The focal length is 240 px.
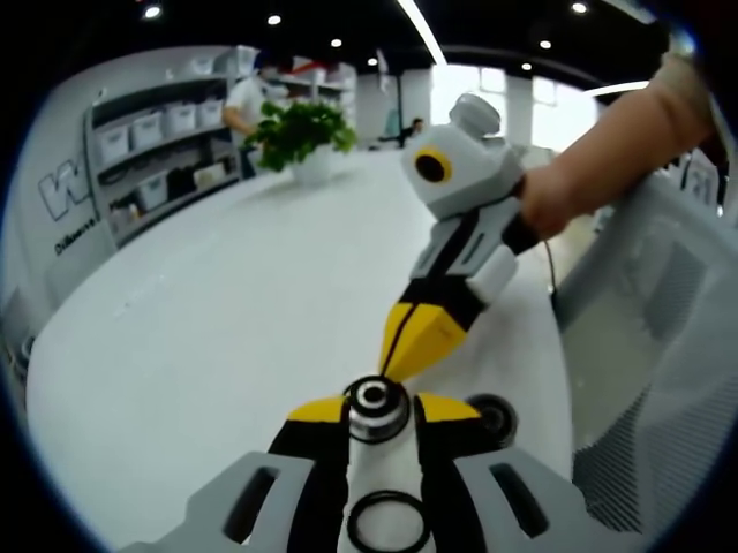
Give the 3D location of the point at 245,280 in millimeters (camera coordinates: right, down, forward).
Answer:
(-176, -5, 292)

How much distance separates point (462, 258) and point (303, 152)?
64.7cm

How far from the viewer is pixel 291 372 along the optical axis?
0.18 meters

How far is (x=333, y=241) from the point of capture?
36.2cm

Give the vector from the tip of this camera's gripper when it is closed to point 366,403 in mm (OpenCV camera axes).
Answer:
(-10, 5, 4)

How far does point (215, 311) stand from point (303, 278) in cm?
11.9

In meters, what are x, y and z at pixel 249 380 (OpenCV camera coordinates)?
(-0.105, 0.079, 0.170)

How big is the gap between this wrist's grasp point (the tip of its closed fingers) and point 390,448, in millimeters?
46

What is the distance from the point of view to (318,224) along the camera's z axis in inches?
16.84

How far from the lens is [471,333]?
0.662 feet

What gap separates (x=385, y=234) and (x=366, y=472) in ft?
1.05

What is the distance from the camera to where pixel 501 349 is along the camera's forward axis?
0.18 meters

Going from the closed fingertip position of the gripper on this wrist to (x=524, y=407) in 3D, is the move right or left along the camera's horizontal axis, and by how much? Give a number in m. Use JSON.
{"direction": "right", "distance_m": 0.102}

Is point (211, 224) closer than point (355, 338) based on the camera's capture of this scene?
No

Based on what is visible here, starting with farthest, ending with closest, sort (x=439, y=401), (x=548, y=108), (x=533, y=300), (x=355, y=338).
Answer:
1. (x=548, y=108)
2. (x=533, y=300)
3. (x=355, y=338)
4. (x=439, y=401)

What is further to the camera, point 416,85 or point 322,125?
point 416,85

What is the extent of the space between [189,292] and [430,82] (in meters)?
5.38

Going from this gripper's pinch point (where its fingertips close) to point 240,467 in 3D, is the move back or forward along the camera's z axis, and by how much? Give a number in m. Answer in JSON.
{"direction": "back", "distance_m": 0.068}

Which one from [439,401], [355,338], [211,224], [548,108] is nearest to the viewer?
[439,401]

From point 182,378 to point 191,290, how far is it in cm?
16.5

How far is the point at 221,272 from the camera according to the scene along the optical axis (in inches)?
12.49

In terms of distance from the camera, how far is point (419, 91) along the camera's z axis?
12.329 ft

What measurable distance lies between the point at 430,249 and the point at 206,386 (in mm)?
220

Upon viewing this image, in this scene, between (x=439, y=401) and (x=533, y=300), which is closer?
(x=439, y=401)

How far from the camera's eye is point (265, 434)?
0.438ft

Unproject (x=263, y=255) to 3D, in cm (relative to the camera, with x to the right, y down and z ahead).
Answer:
(-17.6, -4.5, 34.8)

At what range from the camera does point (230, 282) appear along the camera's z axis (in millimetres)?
291
